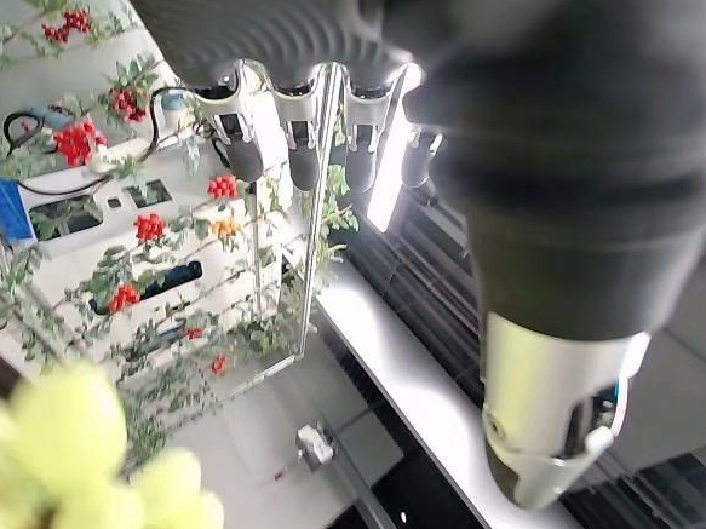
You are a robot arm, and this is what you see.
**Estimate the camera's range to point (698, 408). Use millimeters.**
1776mm

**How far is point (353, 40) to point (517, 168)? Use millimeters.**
38mm

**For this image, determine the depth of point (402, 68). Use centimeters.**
9.7cm

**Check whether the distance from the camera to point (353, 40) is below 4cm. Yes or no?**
no

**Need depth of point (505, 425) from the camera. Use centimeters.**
9.2cm

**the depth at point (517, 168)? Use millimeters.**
62mm

